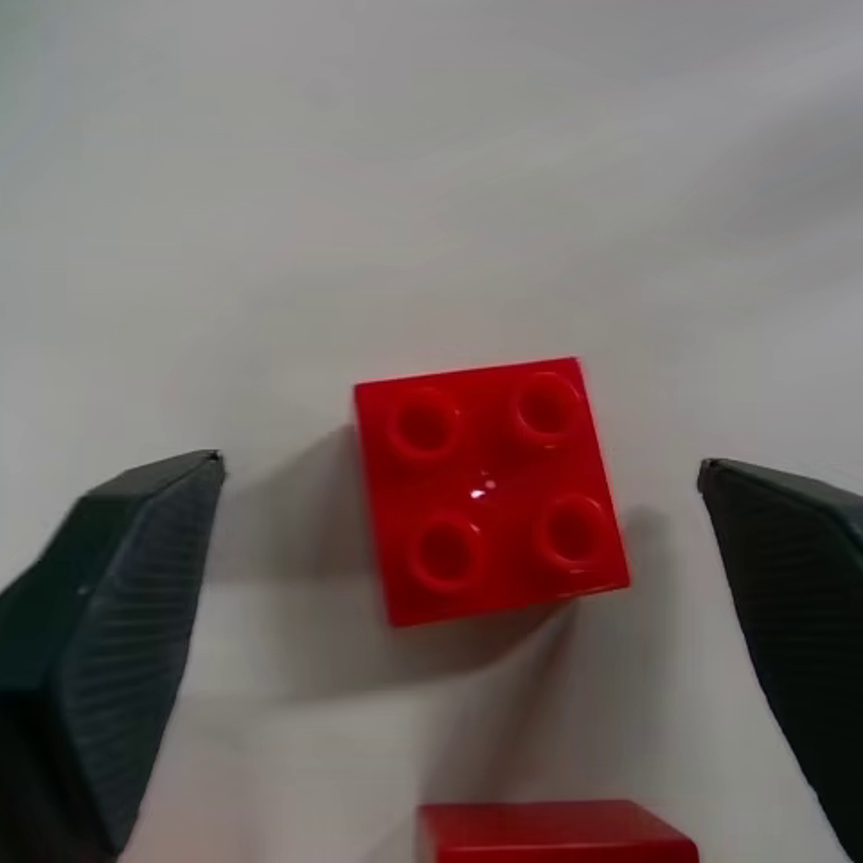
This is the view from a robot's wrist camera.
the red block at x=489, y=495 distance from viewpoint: 9cm
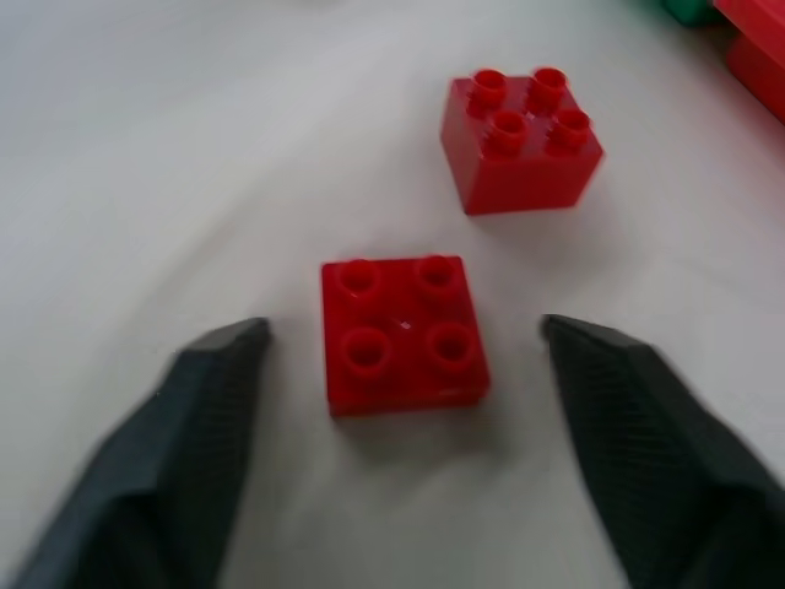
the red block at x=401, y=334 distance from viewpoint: 9cm
